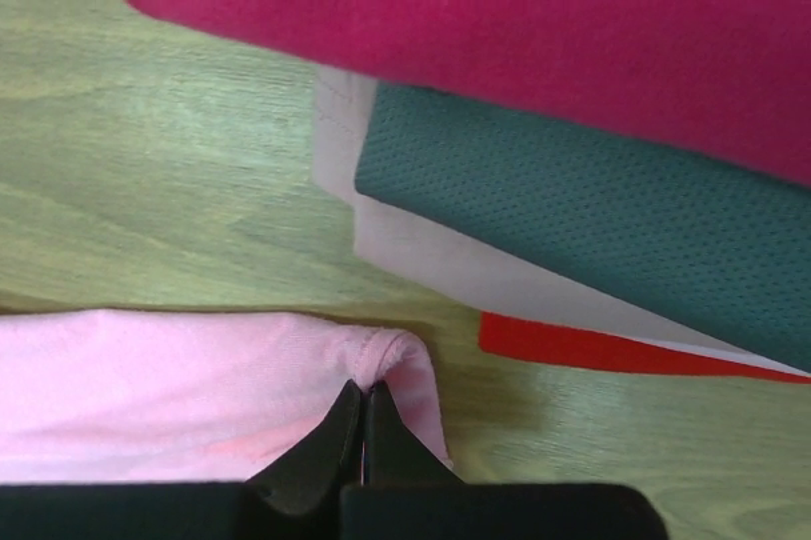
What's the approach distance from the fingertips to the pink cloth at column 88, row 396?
Approximately 0.6in.
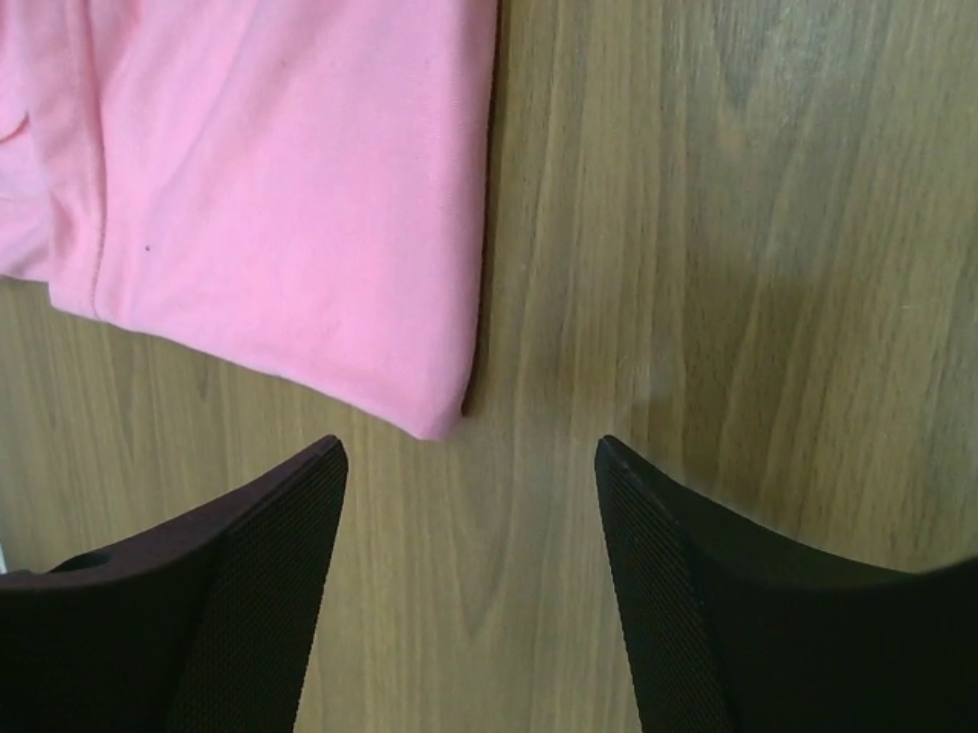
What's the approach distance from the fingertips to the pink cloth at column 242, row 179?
Approximately 3.6in.
